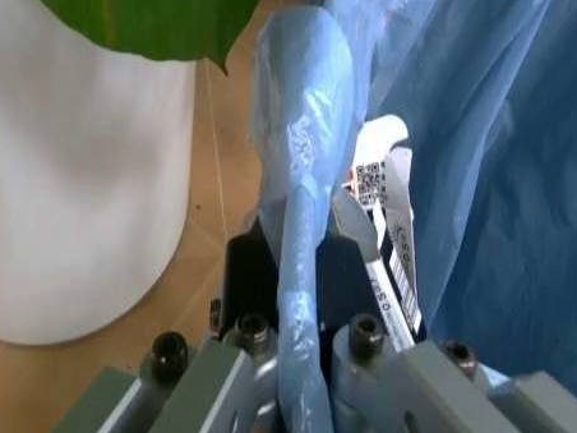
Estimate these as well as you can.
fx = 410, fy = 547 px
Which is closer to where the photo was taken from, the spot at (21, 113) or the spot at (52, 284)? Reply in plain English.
Between the spot at (21, 113) and the spot at (52, 284), the one more in the foreground is the spot at (21, 113).

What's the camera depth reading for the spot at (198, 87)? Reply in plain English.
The spot at (198, 87) sits 687 mm from the camera.

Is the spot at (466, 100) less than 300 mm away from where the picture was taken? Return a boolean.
True

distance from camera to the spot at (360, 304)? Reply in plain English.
In camera coordinates, the spot at (360, 304) has a depth of 111 mm.

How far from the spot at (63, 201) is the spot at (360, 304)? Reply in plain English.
The distance from the spot at (360, 304) to the spot at (63, 201) is 291 mm.

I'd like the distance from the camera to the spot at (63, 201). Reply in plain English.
The estimated depth of the spot at (63, 201) from the camera is 319 mm.

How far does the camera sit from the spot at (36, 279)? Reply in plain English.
The camera sees the spot at (36, 279) at a depth of 368 mm.

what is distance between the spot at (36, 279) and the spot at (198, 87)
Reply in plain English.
The distance of the spot at (36, 279) from the spot at (198, 87) is about 390 mm.

